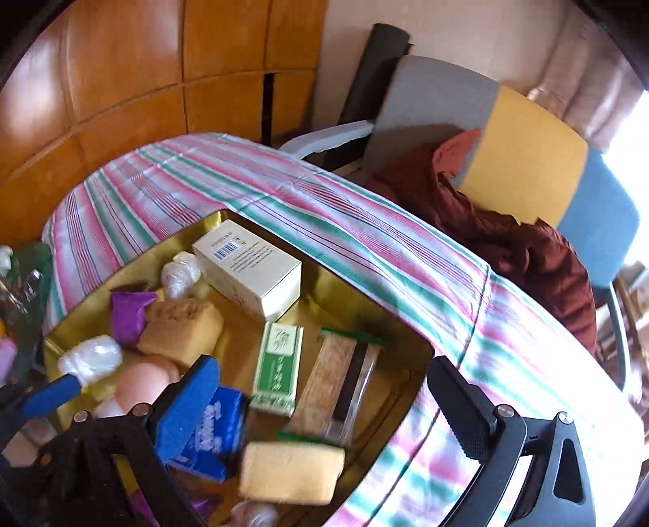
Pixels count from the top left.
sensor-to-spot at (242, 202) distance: 35.1 centimeters
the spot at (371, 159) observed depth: 85.3 centimeters
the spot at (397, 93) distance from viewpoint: 66.9 centimeters
